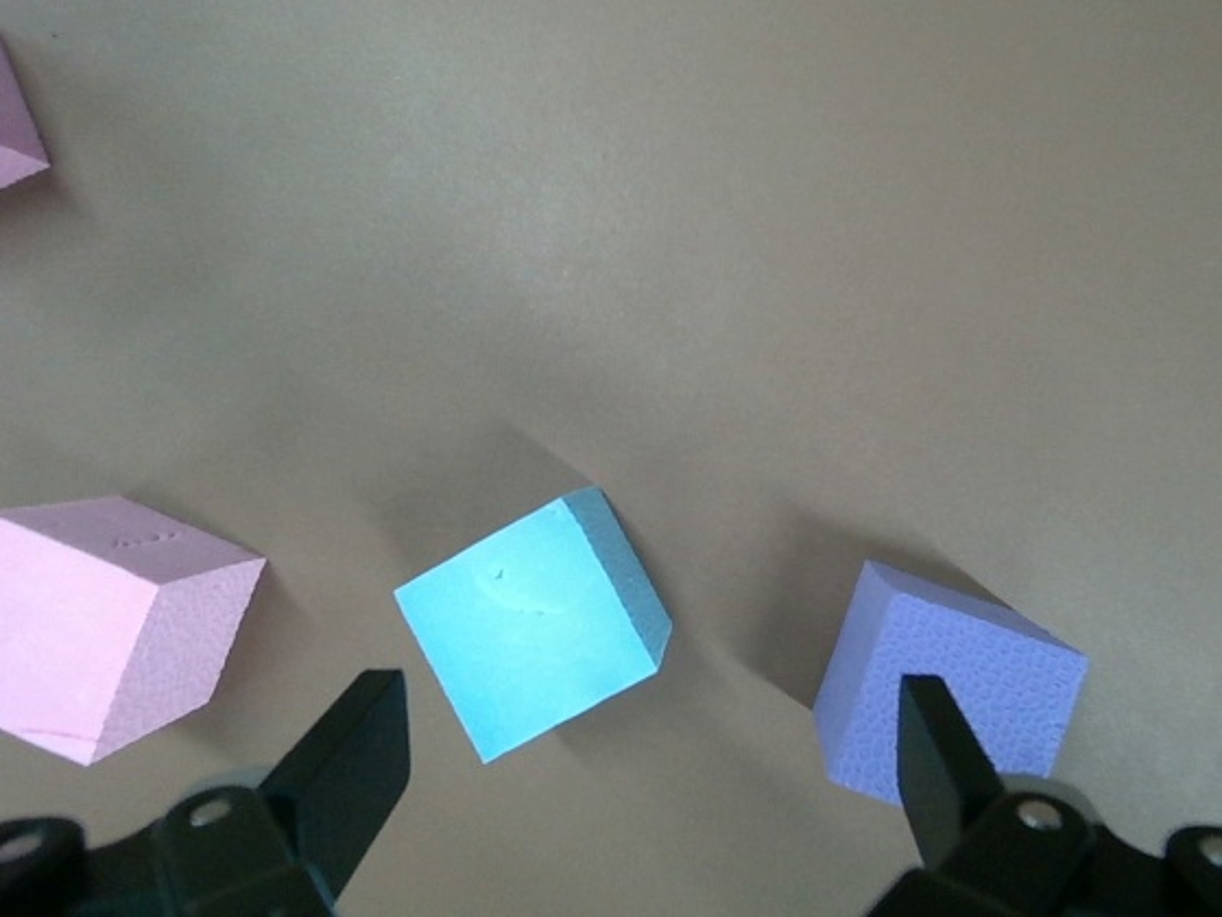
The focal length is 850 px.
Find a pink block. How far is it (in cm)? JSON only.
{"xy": [123, 601], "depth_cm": 25.9}
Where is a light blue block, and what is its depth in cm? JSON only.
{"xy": [540, 621], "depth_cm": 25.3}
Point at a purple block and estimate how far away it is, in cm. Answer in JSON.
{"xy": [1015, 677], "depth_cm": 24.7}
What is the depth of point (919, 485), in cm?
30.8
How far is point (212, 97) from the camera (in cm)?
32.3
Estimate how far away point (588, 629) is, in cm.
25.3
